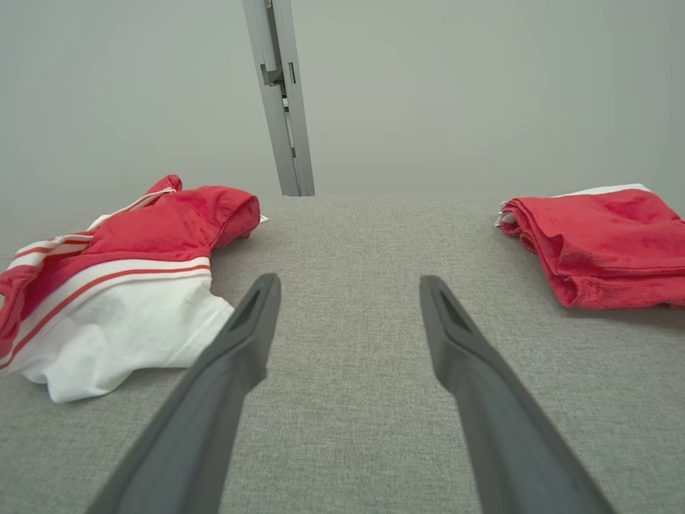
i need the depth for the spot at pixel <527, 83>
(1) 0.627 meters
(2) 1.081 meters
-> 1
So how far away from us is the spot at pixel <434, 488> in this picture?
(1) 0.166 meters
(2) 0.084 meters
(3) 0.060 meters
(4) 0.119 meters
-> 1
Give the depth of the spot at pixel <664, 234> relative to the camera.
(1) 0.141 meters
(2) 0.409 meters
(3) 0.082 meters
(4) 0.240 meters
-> 4
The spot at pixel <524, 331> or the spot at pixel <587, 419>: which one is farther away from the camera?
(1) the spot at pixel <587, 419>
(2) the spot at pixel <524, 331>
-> 2
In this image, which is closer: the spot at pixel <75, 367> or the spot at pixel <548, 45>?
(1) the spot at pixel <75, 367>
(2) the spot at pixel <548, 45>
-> 1
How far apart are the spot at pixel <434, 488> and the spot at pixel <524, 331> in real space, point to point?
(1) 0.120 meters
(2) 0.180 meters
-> 1
